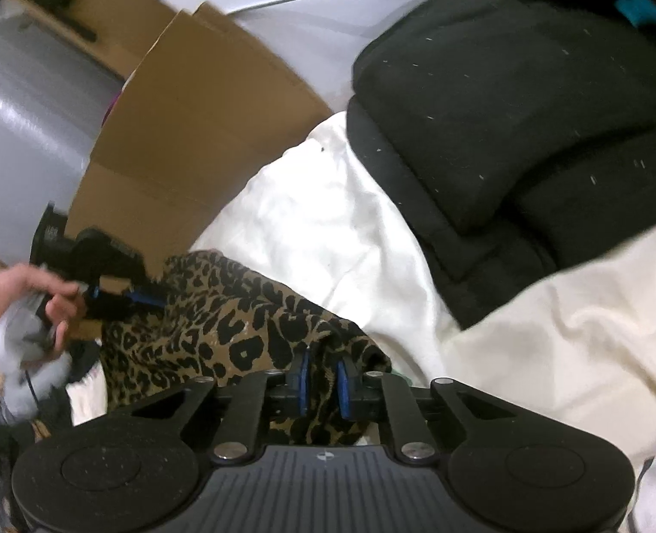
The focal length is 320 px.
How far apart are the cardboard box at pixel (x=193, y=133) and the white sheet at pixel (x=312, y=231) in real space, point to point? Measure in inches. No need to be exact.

about 7 inches

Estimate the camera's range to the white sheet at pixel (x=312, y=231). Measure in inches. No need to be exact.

about 10 inches

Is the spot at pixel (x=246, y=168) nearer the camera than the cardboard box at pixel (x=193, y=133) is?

no

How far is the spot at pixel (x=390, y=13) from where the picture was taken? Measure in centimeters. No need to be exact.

about 25 centimeters

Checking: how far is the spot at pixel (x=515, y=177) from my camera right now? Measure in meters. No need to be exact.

about 0.12 meters

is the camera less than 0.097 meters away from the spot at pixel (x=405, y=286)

no

